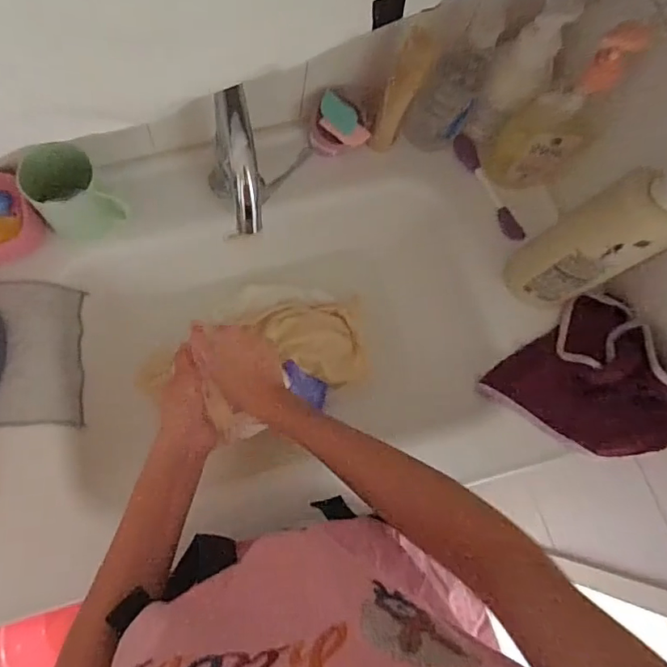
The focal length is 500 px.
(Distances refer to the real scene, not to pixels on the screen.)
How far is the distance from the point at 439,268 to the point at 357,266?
11.6 centimetres

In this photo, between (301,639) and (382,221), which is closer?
(301,639)

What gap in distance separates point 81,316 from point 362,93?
449 mm

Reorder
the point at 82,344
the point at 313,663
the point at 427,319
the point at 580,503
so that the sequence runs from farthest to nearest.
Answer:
the point at 580,503 → the point at 427,319 → the point at 82,344 → the point at 313,663

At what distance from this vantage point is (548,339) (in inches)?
25.35

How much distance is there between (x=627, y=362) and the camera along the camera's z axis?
24.54 inches

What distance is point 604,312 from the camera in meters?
0.653

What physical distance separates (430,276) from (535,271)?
131 millimetres

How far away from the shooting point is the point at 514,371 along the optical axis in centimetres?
64.1

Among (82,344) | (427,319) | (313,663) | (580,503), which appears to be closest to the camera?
(313,663)

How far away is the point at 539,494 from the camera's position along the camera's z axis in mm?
851

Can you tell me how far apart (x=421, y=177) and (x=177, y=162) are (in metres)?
0.340

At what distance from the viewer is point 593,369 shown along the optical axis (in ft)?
2.082

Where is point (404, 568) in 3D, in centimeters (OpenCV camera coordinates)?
(5.0, 18.1, 41.4)

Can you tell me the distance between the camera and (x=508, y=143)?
657 mm

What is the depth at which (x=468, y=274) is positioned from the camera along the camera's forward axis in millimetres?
695

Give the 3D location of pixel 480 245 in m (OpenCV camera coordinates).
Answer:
(0.182, -0.118, 0.691)

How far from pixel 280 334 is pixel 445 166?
1.053 ft

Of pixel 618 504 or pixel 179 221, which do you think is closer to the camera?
pixel 179 221

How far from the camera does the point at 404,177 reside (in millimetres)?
738

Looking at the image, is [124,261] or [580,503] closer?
[124,261]

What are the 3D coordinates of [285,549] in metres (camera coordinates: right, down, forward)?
(-0.041, 0.165, 0.395)

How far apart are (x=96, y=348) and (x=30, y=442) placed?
0.140 m
